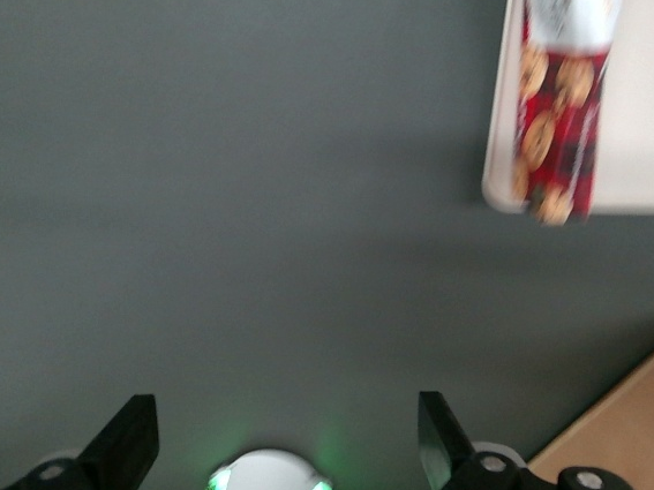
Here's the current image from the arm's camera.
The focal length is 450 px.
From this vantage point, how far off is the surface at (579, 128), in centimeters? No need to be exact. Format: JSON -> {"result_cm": 38}
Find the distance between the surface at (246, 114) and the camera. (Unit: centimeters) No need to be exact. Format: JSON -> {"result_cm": 47}
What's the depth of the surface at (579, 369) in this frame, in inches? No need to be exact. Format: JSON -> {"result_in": 23}
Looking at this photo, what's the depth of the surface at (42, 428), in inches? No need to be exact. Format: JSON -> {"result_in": 28}
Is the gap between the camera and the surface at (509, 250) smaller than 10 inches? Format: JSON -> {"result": false}
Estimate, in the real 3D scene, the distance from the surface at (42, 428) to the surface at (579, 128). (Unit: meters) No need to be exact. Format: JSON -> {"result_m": 0.85}
